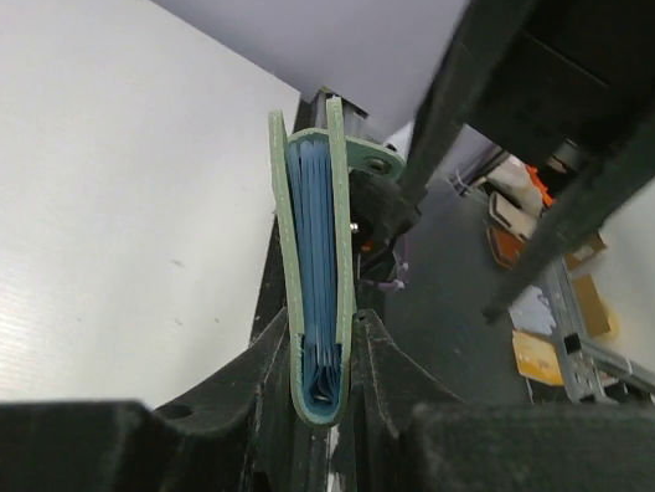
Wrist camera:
Q1. Tell me how far into the scene the point at x=173, y=57 sits, measured from the camera. In centimeters, please. Answer in JSON.
A1. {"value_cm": 64}

Q2. Is the point at x=101, y=215 set back farther from the camera than the point at x=445, y=246? Answer in JSON.
A2. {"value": false}

Q3. Determine whether the point at x=407, y=100 is located at a distance greater than 60 centimeters from the camera. Answer in JSON.
A3. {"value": true}

